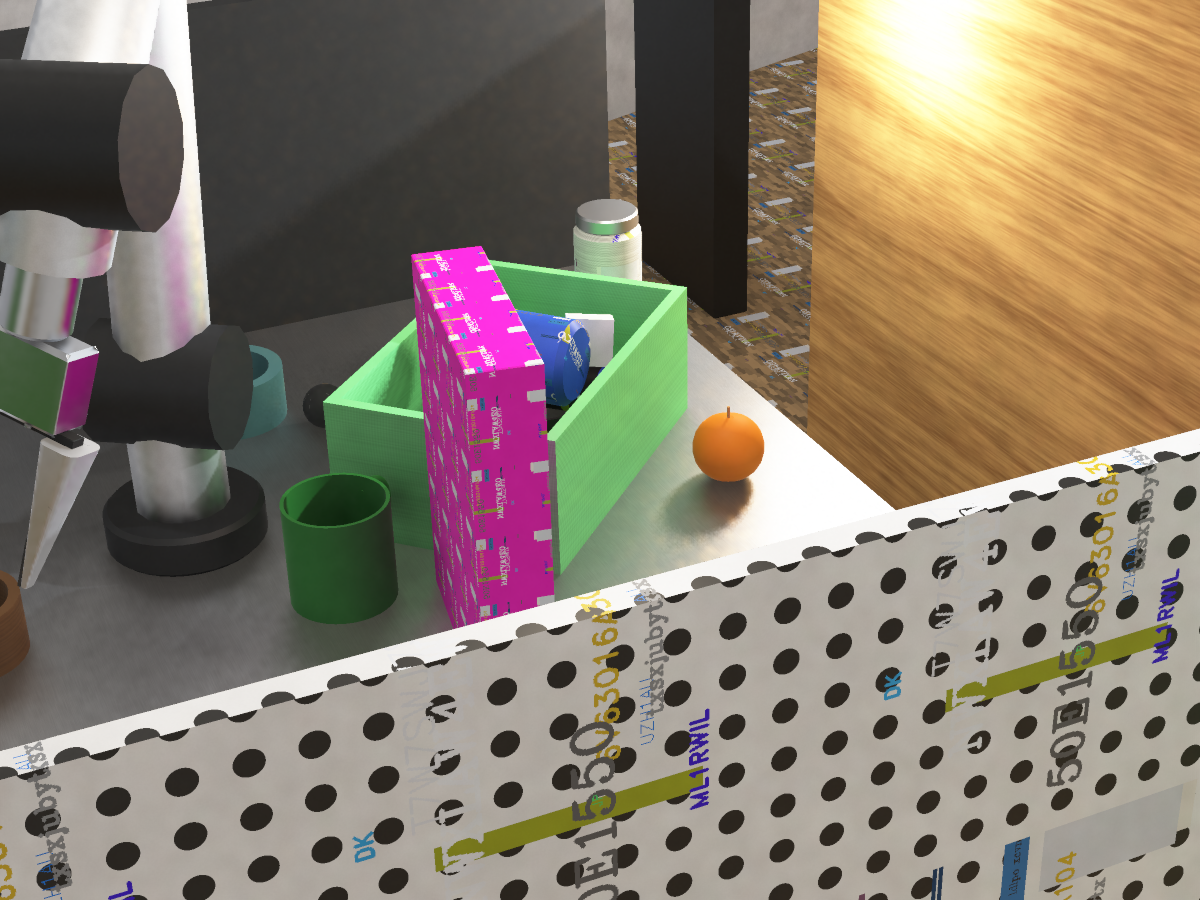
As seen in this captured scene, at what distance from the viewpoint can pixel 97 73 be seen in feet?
3.814

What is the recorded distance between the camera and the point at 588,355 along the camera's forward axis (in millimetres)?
1687

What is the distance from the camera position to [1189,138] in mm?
1624

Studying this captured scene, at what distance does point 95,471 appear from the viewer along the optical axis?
1745mm

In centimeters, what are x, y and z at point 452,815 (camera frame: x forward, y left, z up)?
(94.3, 6.9, -17.2)

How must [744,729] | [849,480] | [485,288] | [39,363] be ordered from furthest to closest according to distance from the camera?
[849,480] → [485,288] → [39,363] → [744,729]

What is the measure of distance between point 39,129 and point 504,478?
36.7 cm

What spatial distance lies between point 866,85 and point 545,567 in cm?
90.5

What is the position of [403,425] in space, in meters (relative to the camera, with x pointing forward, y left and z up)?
(1.569, 0.154, 0.019)

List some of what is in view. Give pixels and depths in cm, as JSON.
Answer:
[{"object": "mug", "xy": [340, 555], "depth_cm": 149.6}]

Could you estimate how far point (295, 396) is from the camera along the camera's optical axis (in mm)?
1862

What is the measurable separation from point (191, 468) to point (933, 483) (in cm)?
87.1

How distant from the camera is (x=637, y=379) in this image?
1.678 meters

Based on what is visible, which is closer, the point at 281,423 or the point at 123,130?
the point at 123,130

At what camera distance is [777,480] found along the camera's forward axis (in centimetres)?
170.1

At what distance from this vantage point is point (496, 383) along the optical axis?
50.36 inches

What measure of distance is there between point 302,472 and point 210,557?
170 mm

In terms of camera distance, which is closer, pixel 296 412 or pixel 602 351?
pixel 602 351
